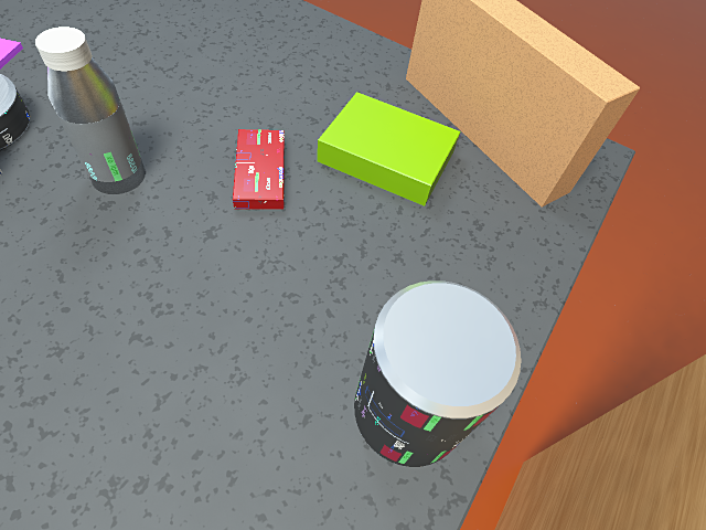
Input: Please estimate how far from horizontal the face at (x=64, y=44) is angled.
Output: 0 degrees
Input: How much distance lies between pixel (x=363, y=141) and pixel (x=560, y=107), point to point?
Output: 164 mm
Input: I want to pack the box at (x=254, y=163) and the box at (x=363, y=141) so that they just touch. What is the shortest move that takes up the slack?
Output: 30 mm
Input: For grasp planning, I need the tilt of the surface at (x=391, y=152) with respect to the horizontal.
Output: 0 degrees
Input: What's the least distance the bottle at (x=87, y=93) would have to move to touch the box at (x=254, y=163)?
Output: 78 mm
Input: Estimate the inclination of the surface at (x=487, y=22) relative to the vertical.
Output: 0 degrees
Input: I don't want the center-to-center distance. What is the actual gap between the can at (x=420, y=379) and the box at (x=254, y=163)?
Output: 159 mm
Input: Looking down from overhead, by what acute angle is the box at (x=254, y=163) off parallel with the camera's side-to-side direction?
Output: 86 degrees
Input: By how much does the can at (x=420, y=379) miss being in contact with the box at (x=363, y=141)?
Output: 149 mm
